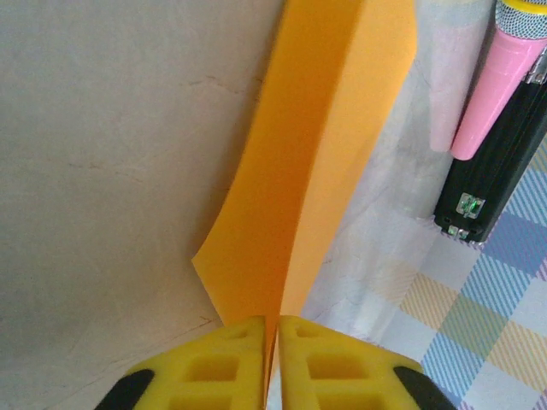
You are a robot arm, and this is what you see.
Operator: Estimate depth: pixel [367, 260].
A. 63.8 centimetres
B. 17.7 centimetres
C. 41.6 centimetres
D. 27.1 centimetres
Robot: D
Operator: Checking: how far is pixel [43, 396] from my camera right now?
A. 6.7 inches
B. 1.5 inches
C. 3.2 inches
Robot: C
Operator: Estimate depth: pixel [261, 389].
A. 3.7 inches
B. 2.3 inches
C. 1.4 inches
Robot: B
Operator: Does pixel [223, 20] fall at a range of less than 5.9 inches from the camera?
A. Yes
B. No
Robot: A
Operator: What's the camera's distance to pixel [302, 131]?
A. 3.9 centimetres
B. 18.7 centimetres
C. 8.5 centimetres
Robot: C
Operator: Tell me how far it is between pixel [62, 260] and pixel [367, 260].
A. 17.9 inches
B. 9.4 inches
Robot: B
